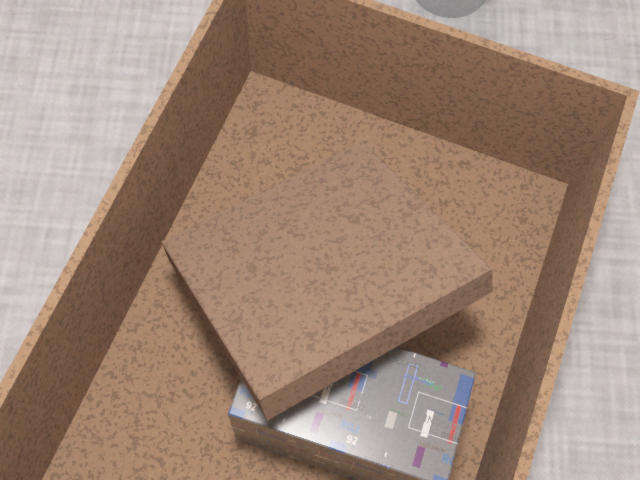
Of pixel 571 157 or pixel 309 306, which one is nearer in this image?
pixel 309 306

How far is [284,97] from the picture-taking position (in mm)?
635

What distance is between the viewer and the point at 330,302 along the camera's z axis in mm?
456

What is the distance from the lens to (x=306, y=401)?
1.534ft

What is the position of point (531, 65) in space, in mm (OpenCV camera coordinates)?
(127, -105, 516)

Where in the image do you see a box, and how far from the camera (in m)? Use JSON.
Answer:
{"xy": [324, 275], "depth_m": 0.470}

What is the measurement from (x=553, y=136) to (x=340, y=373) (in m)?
0.24

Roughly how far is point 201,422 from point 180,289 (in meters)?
0.09

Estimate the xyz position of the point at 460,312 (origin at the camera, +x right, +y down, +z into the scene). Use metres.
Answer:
(0.094, 0.049, 0.575)

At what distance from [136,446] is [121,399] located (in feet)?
0.10

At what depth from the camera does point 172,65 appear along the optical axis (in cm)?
64.7

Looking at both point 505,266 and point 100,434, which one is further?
point 505,266

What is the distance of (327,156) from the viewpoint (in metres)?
0.62

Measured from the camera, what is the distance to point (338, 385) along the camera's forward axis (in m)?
0.47

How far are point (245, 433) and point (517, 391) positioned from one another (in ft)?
0.53

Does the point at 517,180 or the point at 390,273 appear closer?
the point at 390,273

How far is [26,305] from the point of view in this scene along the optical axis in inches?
22.44

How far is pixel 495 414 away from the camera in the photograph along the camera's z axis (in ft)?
1.80
